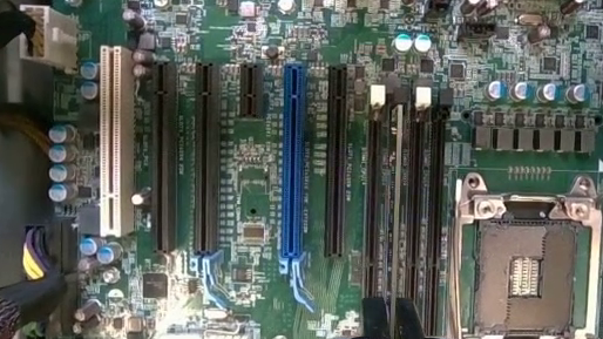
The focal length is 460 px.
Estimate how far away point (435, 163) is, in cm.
22.3
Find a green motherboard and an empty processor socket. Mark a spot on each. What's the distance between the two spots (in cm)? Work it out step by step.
Green motherboard: pixel (249, 14), depth ≈ 21.9 cm
Empty processor socket: pixel (526, 273), depth ≈ 23.0 cm
Offset in the image plane ≈ 18.5 cm
Depth offset = 23.0 − 21.9 = 1.1 cm
Total distance = √(offset in the image plane² + depth offset²) = √(18.5² + 1.1²) = 18.5 cm
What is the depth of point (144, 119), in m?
0.221
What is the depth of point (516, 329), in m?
0.230
